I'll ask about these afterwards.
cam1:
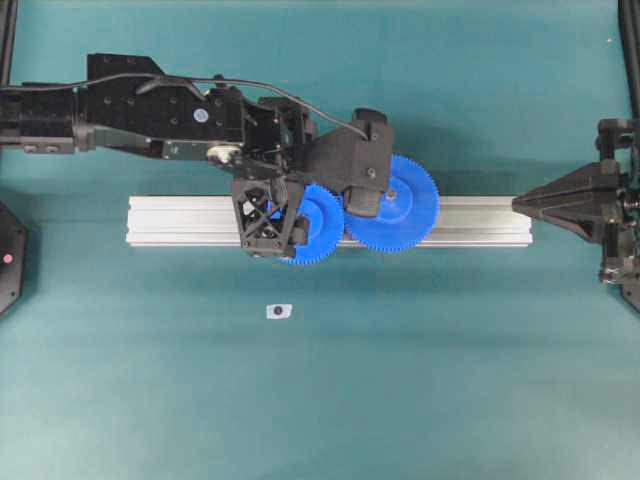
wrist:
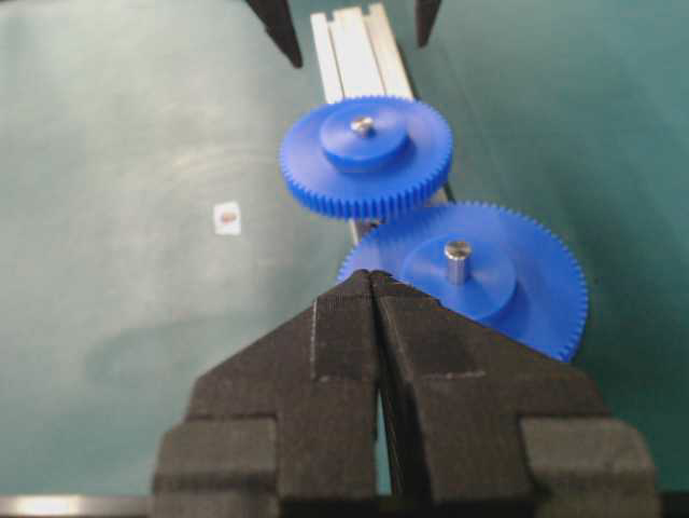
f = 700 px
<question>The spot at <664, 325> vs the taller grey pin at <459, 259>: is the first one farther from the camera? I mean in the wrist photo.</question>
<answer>yep</answer>
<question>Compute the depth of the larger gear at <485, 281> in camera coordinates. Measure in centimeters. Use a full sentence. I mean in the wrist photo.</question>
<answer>The larger gear at <485, 281> lies at roughly 34.6 cm from the camera.</answer>
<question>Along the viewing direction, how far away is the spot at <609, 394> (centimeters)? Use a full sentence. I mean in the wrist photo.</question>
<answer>Seen from the camera, the spot at <609, 394> lies at a depth of 36.9 cm.</answer>
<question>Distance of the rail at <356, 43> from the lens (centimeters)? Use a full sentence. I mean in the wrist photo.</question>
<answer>Seen from the camera, the rail at <356, 43> lies at a depth of 57.0 cm.</answer>
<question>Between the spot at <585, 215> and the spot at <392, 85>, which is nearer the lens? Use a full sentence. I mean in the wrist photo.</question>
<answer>Measured from the camera, the closer of the spot at <392, 85> and the spot at <585, 215> is the spot at <585, 215>.</answer>
